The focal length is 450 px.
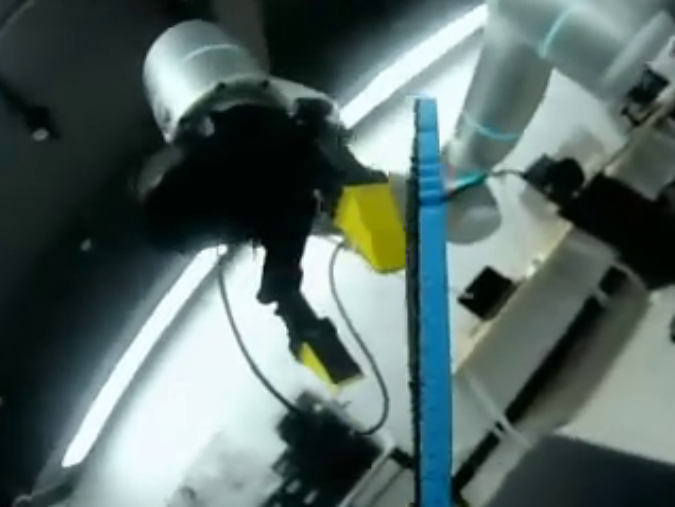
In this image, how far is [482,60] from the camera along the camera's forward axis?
50.8cm

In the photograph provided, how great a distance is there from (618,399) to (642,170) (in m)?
2.131

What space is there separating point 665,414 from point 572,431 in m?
0.741

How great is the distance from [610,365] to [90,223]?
137.62 inches

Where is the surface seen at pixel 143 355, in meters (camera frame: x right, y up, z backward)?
(-1.427, -0.649, -2.972)

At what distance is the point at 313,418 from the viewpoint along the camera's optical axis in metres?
2.666

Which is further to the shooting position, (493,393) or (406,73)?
(406,73)

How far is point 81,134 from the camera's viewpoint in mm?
2229

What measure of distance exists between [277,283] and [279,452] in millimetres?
2910

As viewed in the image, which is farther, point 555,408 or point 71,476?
point 71,476

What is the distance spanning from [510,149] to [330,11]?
3293 mm

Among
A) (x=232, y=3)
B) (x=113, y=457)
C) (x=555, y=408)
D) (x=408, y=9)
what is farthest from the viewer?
(x=408, y=9)

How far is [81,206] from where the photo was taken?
2596mm

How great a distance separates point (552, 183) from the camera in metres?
1.773

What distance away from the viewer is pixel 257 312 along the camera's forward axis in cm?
323.5

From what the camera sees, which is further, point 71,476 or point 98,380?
point 71,476

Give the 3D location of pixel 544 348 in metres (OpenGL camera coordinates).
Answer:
(1.533, -0.688, -3.026)

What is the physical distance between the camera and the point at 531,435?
2.517m

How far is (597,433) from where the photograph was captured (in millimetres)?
1850

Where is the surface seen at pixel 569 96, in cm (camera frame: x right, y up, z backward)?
(197.1, 152.0, -350.1)

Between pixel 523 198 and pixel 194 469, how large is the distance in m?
3.266

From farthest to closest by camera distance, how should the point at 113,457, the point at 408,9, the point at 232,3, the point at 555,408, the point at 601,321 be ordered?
the point at 408,9, the point at 113,457, the point at 601,321, the point at 555,408, the point at 232,3

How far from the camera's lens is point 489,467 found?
2.745 metres
